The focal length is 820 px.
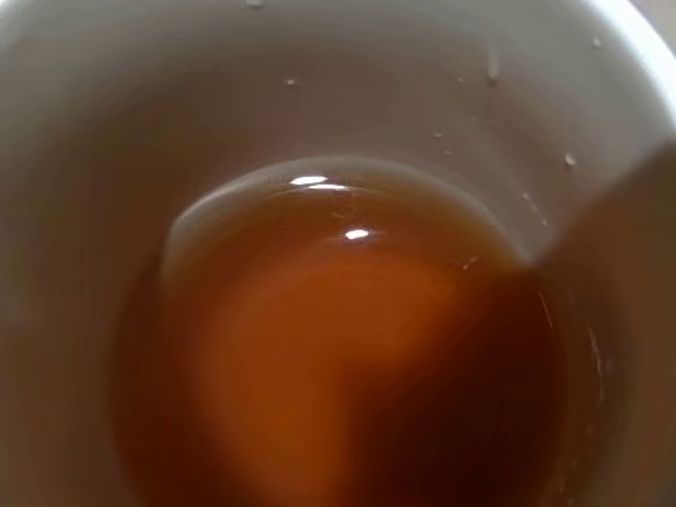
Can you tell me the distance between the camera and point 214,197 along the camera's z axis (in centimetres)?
11.3

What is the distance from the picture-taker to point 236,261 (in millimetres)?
120

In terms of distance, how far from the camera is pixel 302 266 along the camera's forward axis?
0.405ft

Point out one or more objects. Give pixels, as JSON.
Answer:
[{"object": "cup", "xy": [3, 336]}]

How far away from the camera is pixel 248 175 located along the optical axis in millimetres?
114
